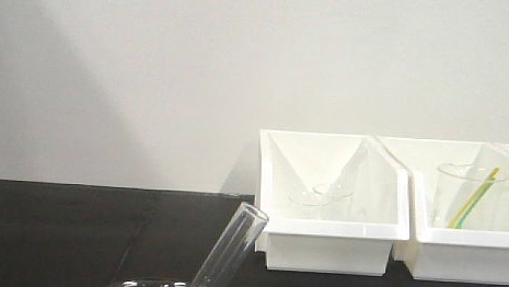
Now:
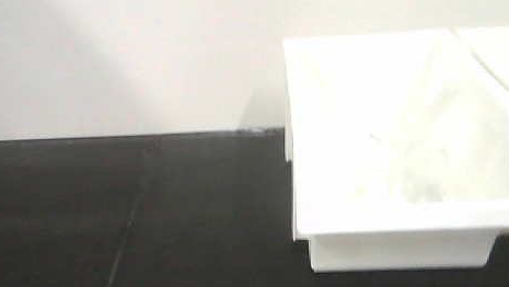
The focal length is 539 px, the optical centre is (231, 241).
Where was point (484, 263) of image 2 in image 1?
[382, 273]
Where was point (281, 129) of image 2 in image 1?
[251, 195]
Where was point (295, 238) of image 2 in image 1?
[256, 250]
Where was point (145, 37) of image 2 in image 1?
[160, 118]
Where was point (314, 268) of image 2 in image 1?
[268, 266]
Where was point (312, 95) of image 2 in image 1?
[276, 166]
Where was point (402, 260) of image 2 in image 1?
[328, 265]
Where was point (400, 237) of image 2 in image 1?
[327, 245]
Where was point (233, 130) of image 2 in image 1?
[215, 193]
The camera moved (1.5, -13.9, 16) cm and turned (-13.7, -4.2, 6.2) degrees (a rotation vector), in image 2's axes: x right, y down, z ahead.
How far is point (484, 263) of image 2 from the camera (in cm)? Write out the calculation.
Same point in image 1: (382, 273)
Lens distortion: small
Without the rotation = (382, 273) rotated by (13.7, 4.2, -6.2) degrees = (424, 123)
Parallax in y = 123 - 263 = -140 px
Pixels from centre = 123 - 241 = -118 px
Depth = (focal length * move down - pixels from centre * move ahead) / parallax = (539 * (-13.9) - (-118) * 16) / (-140) = (-7492.1 - (-1888)) / (-140) = -5604.1 / (-140) = 40.0 cm
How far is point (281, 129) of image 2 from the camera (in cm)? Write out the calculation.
Same point in image 1: (251, 195)
Lens distortion: small
Without the rotation = (251, 195) rotated by (13.7, 4.2, -6.2) degrees = (280, 55)
Parallax in y = 55 - 129 = -74 px
Pixels from centre = 55 - 241 = -186 px
Depth = (focal length * move down - pixels from centre * move ahead) / parallax = (539 * (-13.9) - (-186) * 16) / (-74) = (-7492.1 - (-2976)) / (-74) = -4516.1 / (-74) = 61.0 cm
